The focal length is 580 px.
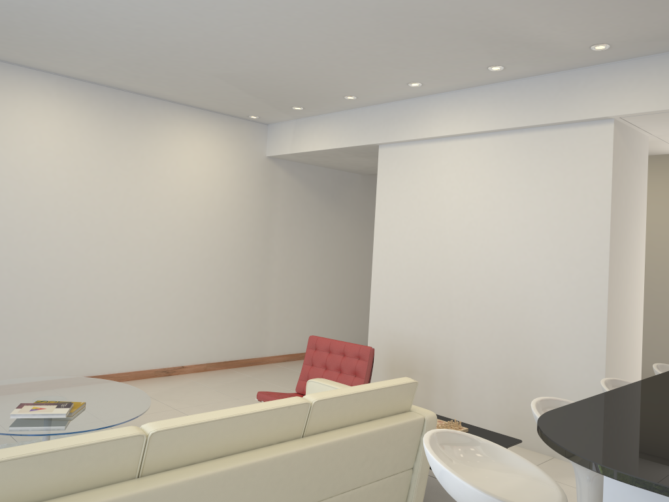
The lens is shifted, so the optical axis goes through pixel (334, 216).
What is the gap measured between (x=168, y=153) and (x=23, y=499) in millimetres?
5273

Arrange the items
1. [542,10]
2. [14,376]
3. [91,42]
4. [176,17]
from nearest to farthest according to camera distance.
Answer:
[542,10], [176,17], [91,42], [14,376]

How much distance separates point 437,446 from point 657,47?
11.9ft

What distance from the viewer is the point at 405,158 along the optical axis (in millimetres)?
6108

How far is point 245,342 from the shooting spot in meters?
7.50

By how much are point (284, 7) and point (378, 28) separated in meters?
0.71

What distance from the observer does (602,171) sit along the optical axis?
4.64 meters

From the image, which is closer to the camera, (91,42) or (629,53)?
(629,53)

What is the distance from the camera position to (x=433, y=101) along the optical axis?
5792mm

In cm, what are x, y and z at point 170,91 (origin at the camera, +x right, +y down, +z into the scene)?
(-179, -137, 629)

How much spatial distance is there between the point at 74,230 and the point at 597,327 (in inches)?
198

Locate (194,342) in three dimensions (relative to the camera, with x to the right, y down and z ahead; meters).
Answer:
(-1.69, 1.52, 6.98)

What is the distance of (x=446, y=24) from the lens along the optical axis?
4010 mm

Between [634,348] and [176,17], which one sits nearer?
[176,17]

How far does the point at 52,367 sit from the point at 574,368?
16.2 feet

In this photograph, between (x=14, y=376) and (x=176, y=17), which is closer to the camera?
(x=176, y=17)

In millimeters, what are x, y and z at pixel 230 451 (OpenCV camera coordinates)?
(-420, 954, 2347)

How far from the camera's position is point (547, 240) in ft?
16.1

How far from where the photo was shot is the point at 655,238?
7.46 m

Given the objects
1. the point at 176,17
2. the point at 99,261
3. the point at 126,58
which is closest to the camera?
the point at 176,17

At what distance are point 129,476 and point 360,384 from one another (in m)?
2.81

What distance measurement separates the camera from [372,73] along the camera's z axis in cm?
523

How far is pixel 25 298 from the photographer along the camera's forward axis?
567cm
